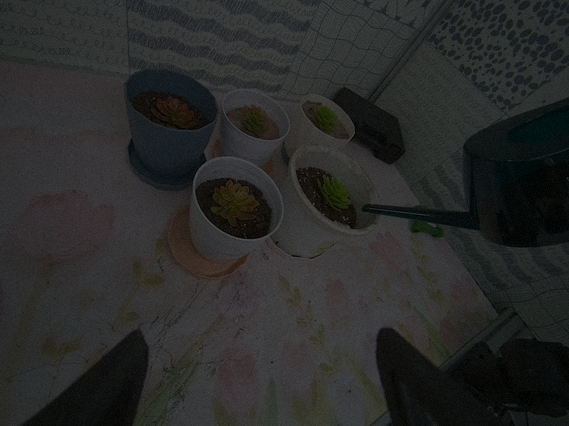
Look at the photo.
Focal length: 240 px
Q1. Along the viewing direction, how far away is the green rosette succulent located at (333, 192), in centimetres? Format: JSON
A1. {"answer_cm": 40.2}

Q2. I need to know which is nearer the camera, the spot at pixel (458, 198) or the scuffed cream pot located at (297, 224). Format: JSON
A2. {"answer": "scuffed cream pot located at (297, 224)"}

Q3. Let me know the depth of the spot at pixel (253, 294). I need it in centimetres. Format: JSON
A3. {"answer_cm": 38.5}

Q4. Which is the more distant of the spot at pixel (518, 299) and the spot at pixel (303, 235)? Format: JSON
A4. {"answer": "spot at pixel (518, 299)"}

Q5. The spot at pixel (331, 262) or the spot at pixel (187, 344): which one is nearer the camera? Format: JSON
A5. {"answer": "spot at pixel (187, 344)"}

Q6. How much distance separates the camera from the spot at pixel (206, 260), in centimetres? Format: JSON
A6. {"answer_cm": 37.0}

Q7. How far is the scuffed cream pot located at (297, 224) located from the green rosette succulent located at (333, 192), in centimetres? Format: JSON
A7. {"answer_cm": 8.2}

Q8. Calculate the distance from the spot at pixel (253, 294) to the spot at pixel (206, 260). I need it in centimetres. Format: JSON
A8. {"answer_cm": 9.0}

